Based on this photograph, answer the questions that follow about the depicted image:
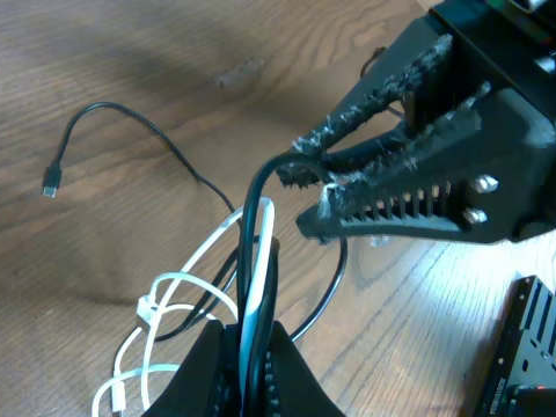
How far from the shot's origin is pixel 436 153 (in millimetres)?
119

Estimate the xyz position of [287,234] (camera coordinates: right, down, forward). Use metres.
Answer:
(0.009, 0.025, 0.368)

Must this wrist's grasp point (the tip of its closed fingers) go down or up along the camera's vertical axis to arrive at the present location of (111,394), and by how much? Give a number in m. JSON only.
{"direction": "down", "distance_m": 0.091}

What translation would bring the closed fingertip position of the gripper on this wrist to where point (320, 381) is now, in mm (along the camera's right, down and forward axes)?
(45, 114, 229)

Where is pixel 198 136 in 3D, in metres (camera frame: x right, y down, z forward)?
(-0.078, -0.071, 0.364)

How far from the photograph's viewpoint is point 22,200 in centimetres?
26.0

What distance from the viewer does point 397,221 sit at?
148 millimetres

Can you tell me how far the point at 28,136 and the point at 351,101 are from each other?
10.29 inches

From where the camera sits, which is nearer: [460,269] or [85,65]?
[85,65]

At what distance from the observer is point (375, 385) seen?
350mm

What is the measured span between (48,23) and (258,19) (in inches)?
10.10

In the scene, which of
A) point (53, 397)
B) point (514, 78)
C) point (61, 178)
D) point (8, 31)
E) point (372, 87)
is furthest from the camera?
point (8, 31)

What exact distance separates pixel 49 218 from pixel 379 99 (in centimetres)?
24.5

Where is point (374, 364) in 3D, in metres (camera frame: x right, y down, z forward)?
(0.089, 0.146, 0.359)

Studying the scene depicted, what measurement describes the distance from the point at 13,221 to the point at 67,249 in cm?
4.2

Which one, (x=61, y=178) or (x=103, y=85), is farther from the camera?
(x=103, y=85)

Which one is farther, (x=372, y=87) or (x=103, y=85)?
(x=103, y=85)

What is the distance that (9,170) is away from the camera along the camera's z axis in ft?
0.863

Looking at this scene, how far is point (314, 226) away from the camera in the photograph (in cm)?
14.9

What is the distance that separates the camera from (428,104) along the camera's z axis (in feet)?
0.494

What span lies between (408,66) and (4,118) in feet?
0.973

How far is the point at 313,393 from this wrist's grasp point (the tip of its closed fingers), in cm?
3.6

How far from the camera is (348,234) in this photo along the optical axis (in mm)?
151

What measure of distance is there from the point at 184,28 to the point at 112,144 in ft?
0.597

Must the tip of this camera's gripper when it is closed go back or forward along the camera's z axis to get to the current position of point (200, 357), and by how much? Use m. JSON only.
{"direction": "back", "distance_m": 0.023}

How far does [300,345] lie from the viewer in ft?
1.075

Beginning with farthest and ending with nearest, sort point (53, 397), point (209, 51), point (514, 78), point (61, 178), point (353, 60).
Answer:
point (353, 60) → point (209, 51) → point (61, 178) → point (53, 397) → point (514, 78)
